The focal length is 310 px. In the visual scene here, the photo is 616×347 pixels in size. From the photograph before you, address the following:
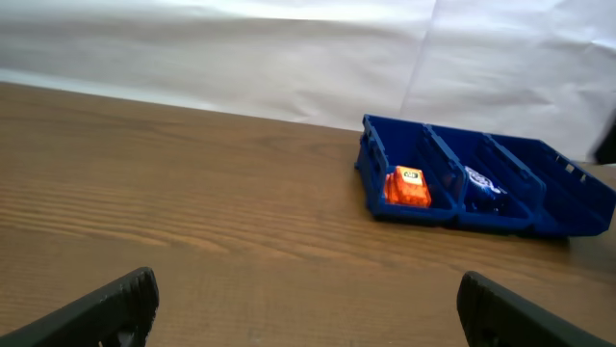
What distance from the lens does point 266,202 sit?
0.392 metres

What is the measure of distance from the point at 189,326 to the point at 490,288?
235 millimetres

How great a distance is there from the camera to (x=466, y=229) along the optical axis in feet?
1.330

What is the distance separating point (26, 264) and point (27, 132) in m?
0.271

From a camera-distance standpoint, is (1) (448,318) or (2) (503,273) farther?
(2) (503,273)

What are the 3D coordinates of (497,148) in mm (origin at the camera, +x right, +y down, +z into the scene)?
(282, -37, 447)

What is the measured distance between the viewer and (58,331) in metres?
0.065

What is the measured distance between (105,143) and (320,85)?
14.22 inches

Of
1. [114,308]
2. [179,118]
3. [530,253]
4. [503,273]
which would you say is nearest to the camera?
[114,308]

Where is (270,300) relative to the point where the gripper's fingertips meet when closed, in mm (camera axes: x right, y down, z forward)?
(-27, 76, 180)

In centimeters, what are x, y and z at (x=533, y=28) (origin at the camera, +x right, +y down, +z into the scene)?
(38.9, -24.4, 51.7)

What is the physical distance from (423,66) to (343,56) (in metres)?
0.142

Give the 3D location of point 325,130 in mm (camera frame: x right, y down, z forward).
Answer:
(48, -85, 606)

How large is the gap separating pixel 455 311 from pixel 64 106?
25.47 inches

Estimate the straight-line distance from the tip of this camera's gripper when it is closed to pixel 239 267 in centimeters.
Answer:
22.1

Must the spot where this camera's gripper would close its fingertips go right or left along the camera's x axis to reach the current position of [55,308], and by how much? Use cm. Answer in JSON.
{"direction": "left", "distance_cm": 19.2}

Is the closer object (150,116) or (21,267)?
(21,267)

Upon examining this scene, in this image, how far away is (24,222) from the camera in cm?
30.8

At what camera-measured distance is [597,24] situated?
1.699 ft

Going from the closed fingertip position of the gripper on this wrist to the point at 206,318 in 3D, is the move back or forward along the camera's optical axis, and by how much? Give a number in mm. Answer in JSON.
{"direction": "forward", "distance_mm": 157}

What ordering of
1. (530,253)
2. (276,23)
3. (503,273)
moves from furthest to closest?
(276,23) > (530,253) > (503,273)

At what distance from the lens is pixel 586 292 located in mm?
344

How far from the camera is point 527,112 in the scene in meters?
0.598

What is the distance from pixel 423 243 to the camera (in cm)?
37.1

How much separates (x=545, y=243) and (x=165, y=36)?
0.660 m

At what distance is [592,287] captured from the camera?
0.353 metres

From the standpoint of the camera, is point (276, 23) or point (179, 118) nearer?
point (276, 23)
